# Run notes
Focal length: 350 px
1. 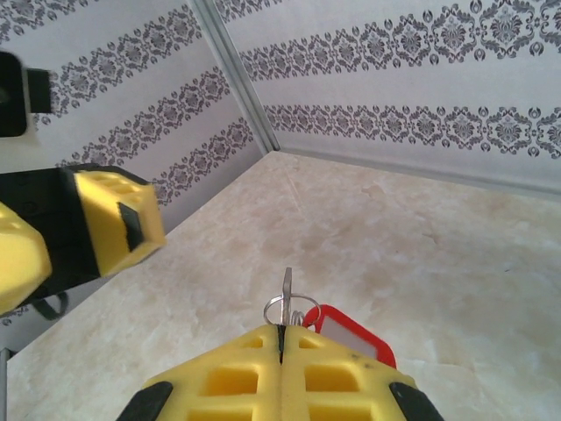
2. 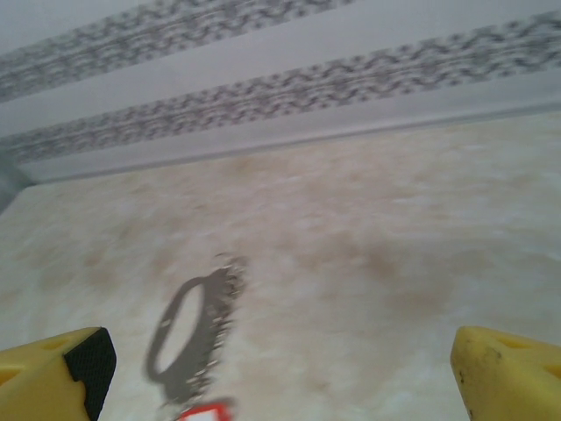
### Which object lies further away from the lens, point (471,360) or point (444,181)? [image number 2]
Point (444,181), I'd say.

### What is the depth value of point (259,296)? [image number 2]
Roughly 14.9 inches.

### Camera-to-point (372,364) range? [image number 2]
Maybe 11.6 inches.

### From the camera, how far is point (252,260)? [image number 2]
It's roughly 16.3 inches from the lens.

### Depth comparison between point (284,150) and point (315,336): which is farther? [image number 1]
Point (284,150) is further away.

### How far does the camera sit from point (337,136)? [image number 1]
The camera is 28.4 inches from point (337,136).

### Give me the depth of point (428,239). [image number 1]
Approximately 18.2 inches.

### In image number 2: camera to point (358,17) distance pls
Its depth is about 16.7 inches.

